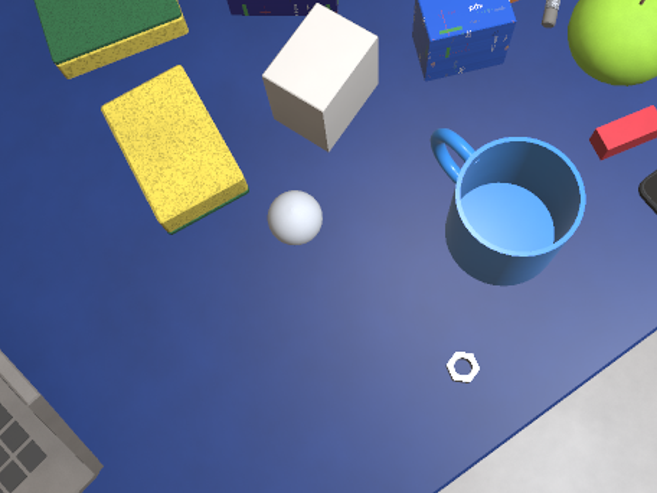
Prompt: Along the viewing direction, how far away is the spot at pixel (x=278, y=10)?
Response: Around 667 mm.

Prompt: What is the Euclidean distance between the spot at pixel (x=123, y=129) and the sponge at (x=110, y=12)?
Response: Around 103 mm.

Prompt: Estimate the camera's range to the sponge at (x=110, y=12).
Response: Around 648 mm.

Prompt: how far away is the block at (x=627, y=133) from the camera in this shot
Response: Around 611 mm.

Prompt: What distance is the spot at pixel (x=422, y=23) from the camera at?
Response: Around 603 mm.

